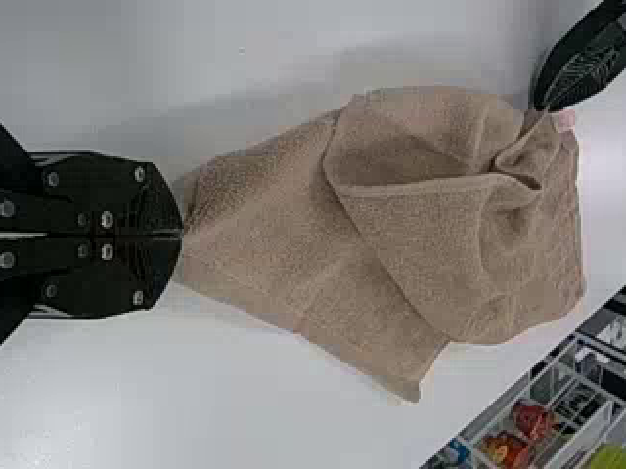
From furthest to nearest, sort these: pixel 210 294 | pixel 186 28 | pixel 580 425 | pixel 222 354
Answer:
pixel 580 425, pixel 222 354, pixel 210 294, pixel 186 28

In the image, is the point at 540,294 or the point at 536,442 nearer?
the point at 540,294

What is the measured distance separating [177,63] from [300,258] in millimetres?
135

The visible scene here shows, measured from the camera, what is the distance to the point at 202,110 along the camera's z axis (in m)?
0.226

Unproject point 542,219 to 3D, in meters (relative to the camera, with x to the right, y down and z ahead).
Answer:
(0.239, -0.015, 0.434)

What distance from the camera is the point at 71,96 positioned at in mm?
193

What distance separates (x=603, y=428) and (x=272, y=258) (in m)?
2.232

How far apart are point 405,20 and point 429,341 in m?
0.259

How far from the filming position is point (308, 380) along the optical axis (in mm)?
333

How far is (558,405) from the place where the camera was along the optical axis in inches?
80.36

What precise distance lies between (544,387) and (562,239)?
1.848 meters

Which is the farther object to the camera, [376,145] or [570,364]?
[570,364]

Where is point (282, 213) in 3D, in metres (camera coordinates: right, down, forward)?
(-0.019, -0.013, 0.263)

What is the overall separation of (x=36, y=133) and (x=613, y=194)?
605 millimetres

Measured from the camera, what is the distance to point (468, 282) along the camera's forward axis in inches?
11.99

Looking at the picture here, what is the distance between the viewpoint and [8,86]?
0.593 ft

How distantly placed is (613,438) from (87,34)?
77.38 inches

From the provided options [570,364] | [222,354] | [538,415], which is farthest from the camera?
[570,364]

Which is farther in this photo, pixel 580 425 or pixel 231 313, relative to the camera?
pixel 580 425

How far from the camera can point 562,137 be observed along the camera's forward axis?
414 mm

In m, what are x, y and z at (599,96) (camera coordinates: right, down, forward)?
(0.304, -0.146, 0.439)

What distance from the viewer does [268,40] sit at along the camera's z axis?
0.235 metres

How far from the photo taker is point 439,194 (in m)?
0.261
